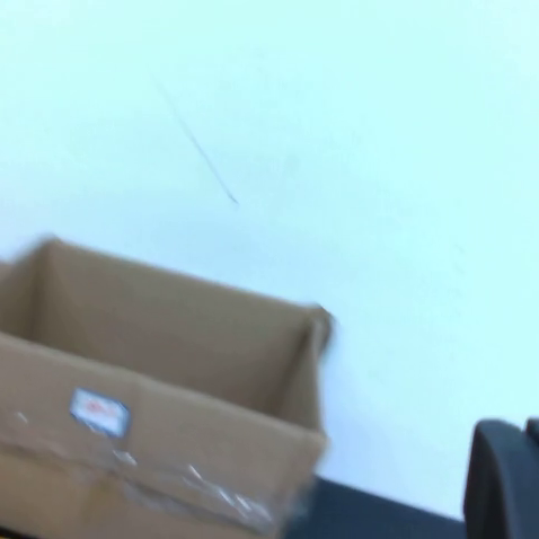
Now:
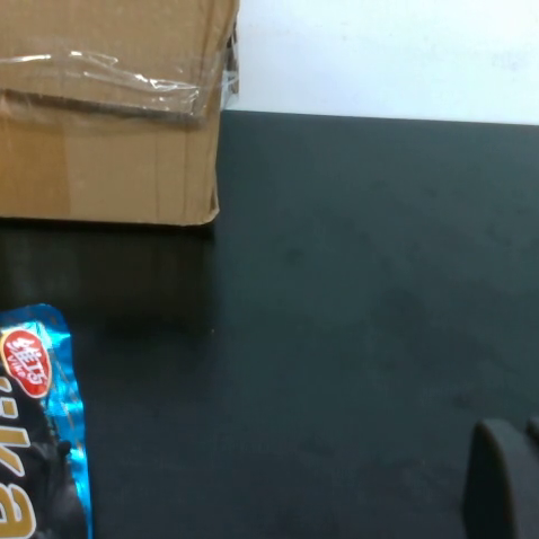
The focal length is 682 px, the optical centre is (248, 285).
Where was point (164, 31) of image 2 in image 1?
[256, 468]
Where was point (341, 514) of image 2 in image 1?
out of view
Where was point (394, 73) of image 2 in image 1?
[450, 483]
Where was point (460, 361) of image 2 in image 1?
out of view
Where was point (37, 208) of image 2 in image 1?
out of view
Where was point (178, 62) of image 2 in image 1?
[261, 491]
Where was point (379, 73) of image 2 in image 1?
[437, 479]
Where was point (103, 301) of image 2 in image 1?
out of view
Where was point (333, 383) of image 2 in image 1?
out of view
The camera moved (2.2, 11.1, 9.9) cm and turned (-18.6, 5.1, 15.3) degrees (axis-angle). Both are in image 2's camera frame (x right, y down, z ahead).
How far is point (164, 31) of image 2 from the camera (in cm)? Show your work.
Match in image 1: (256, 468)
Lens distortion: small
Without the rotation = (256, 468) rotated by (18.6, -5.1, -15.3) degrees = (214, 245)
Parallax in y = 245 - 31 = 214 px
Pixels from centre = 245 - 285 = -40 px
Depth = (focal length × move down - pixels from centre × move ahead) / parallax = (682 × 11.1 - (-40) × 9.9) / 214 = (7570.2 - (-396)) / 214 = 7966.2 / 214 = 37.2 cm
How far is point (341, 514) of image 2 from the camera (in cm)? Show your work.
Match in image 1: out of view, so can't triangulate
Depth ≈ 35.7 cm
